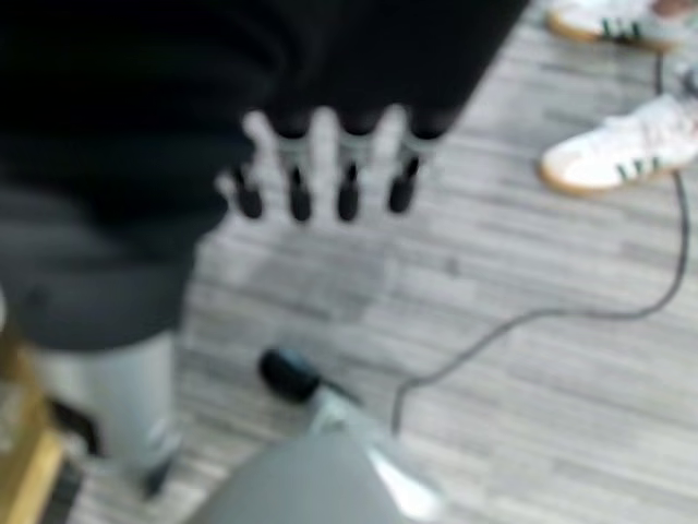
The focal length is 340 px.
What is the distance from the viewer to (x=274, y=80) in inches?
3.05

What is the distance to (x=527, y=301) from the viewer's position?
593 mm

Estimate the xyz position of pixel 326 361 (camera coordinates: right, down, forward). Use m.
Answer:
(-0.010, 0.143, 0.588)

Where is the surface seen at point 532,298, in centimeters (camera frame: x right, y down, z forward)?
(34.4, 3.5, 59.4)

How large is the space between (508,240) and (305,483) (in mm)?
601

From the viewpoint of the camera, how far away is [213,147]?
0.085 m

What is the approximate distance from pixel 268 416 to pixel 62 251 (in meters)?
0.504

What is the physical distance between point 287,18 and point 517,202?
2.246 ft

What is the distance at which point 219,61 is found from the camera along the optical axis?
6.8 cm

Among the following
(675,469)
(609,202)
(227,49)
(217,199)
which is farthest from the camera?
(609,202)

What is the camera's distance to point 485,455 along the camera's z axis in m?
0.529

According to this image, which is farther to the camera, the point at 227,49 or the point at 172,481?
the point at 172,481

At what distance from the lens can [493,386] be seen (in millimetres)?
557

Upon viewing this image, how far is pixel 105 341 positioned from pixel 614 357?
69.6 cm

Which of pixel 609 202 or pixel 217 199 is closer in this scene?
pixel 217 199

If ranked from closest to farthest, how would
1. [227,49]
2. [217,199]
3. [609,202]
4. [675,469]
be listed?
[227,49]
[217,199]
[675,469]
[609,202]

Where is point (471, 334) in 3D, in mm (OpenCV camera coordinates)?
(236, 95, 584)

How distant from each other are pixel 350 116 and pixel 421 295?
52.5cm

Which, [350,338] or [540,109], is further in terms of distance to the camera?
[540,109]

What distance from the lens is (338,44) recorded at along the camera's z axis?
8.3cm

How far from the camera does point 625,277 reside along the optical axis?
1.948 feet

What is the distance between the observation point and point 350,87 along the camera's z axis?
9.8 cm

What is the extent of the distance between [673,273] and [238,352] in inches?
30.17
